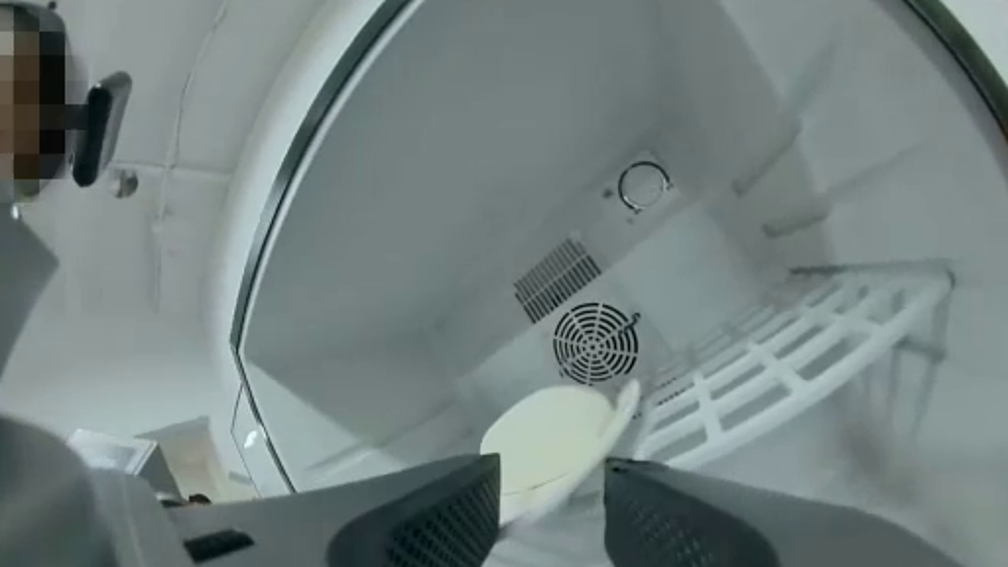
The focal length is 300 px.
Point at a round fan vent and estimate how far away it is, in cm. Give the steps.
Pixel: (593, 339)
Edge pixels: (554, 343), (638, 343)
Apparent size = 638 - 554 = 84 px
True size: about 7.8 cm
Distance from the camera = focal length * true size / apparent size = 300 * 7.8 / 84 = 27.9 cm
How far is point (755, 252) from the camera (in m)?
0.21
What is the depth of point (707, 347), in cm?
20.2
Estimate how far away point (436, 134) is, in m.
0.13
